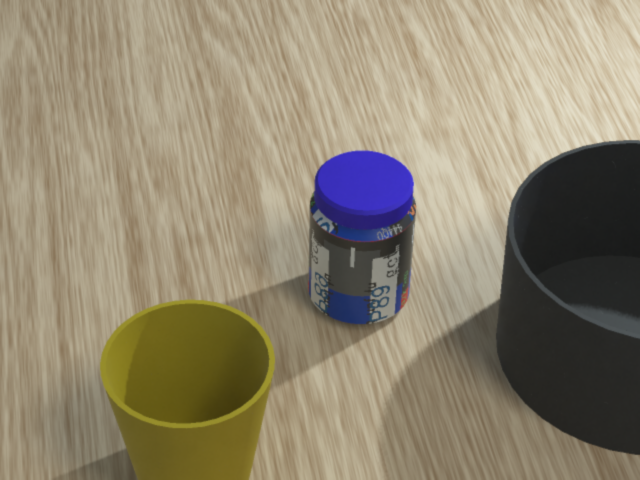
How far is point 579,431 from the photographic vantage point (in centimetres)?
85.2

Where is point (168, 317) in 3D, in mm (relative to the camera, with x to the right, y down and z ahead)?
(-82, 42, 810)

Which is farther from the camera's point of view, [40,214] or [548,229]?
[40,214]

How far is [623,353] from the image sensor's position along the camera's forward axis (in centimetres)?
79.6

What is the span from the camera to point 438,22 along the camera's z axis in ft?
3.817

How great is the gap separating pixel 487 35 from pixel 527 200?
297 millimetres

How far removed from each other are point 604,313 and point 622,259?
0.052 metres

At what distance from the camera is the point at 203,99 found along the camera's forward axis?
1085 mm

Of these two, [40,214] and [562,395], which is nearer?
[562,395]

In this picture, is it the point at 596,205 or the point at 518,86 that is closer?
the point at 596,205

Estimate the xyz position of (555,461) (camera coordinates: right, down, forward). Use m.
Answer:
(0.133, 0.125, 0.845)

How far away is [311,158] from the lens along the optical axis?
1.038 m

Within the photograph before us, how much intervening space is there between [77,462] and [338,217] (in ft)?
0.664

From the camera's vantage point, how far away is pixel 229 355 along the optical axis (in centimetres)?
82.0

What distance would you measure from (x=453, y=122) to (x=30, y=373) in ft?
1.192

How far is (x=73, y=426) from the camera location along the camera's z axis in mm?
857

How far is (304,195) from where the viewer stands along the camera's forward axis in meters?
1.009
